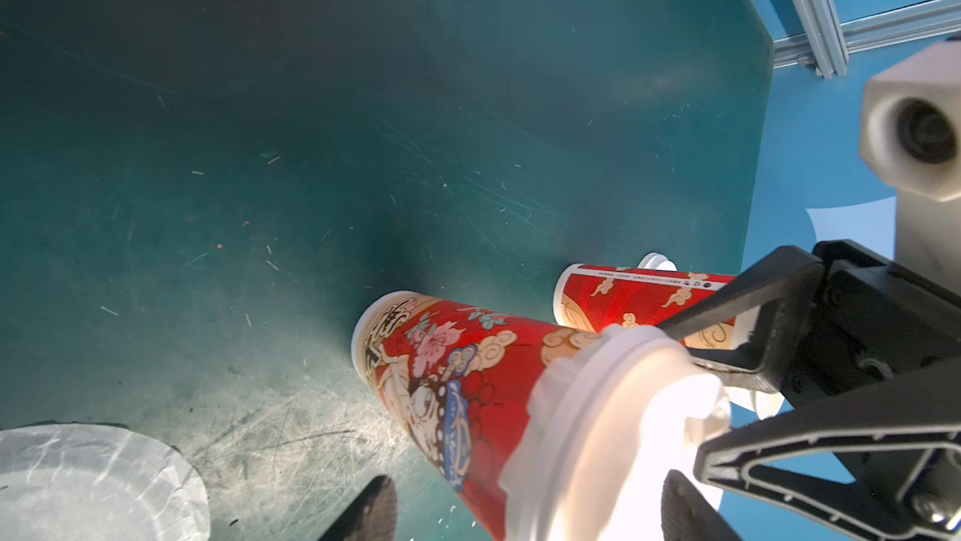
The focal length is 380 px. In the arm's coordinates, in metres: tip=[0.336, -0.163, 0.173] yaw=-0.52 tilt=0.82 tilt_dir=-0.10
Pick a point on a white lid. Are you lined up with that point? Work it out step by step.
White lid: pixel (609, 423)
Spot straight below the gripper: (528, 476)
Offset right in the picture ≈ 0.020 m
Offset up in the picture ≈ 0.010 m
Picture right, in the arm's axes = (cos(yaw), sin(yaw)) = (cos(-0.52), sin(-0.52)) = (0.868, -0.497)
Picture up, in the arm's axes = (-sin(yaw), cos(yaw)) = (0.497, 0.868)
Move = offset right · picture right + offset up · picture up = 0.020 · (0.868, -0.497) + 0.010 · (0.497, 0.868) = (0.022, -0.001) m
Goal = tip + move = (0.336, -0.163) + (0.022, -0.001) = (0.358, -0.164) m
Length of the move = √(0.022² + (-0.001)²) = 0.022 m
Lined up (within 0.02 m)? 0.022 ≥ 0.02, so no
